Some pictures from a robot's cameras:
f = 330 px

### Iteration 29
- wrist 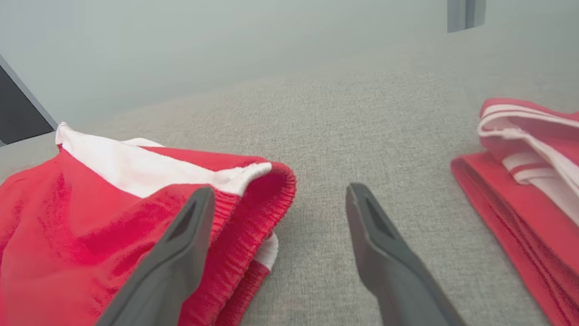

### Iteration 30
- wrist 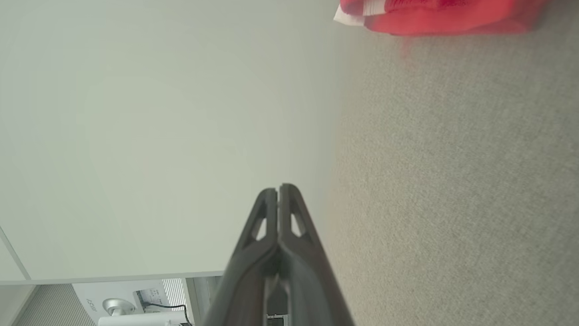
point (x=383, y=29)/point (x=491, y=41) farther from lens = point (x=383, y=29)
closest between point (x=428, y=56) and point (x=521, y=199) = point (x=521, y=199)
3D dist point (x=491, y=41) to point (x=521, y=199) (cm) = 8.2
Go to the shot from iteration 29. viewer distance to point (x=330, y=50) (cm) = 65.5
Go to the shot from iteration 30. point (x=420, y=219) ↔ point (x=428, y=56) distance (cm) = 11.7
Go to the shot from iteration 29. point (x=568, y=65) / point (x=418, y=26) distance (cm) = 44.3
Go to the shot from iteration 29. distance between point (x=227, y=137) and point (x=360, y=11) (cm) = 44.8
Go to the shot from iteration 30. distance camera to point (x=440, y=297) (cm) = 23.6
